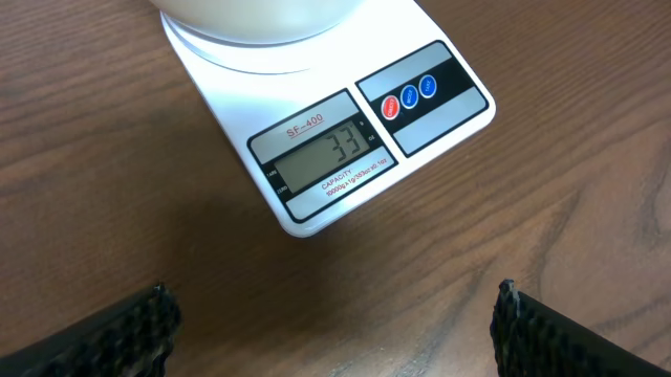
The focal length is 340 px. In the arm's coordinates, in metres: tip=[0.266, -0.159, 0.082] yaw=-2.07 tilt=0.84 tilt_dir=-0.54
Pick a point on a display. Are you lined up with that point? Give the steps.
Display: at (331, 151)
Where the gripper would land if lowered straight down: (327, 317)
Offset right in the picture ~ 0.000 m
Offset up in the picture ~ 0.086 m
Picture right, in the arm's axes = (cos(yaw), sin(yaw)) = (cos(-2.07), sin(-2.07)) = (-0.479, -0.878)
Picture up, in the arm's axes = (-sin(yaw), cos(yaw)) = (0.878, -0.479)
Move = offset right * picture right + offset up * picture up = 0.000 * (-0.479, -0.878) + 0.086 * (0.878, -0.479) = (0.076, -0.041) m
New position = tip + move = (0.266, -0.159) + (0.076, -0.041) = (0.342, -0.200) m
Length of the move = sqrt(0.076**2 + (-0.041)**2) = 0.086 m
Lined up (within 0.02 m)? 0.086 >= 0.02, so no
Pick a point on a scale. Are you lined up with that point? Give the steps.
Scale: at (343, 105)
Where the gripper would land if lowered straight down: (327, 317)
Offset right in the picture ~ 0.006 m
Offset up in the picture ~ 0.115 m
Picture right, in the arm's axes = (cos(yaw), sin(yaw)) = (cos(-2.07), sin(-2.07)) = (-0.479, -0.878)
Picture up, in the arm's axes = (-sin(yaw), cos(yaw)) = (0.878, -0.479)
Move = offset right * picture right + offset up * picture up = 0.006 * (-0.479, -0.878) + 0.115 * (0.878, -0.479) = (0.098, -0.060) m
New position = tip + move = (0.266, -0.159) + (0.098, -0.060) = (0.364, -0.219) m
Length of the move = sqrt(0.098**2 + (-0.060)**2) = 0.115 m
Lined up (within 0.02 m)? 0.115 >= 0.02, so no
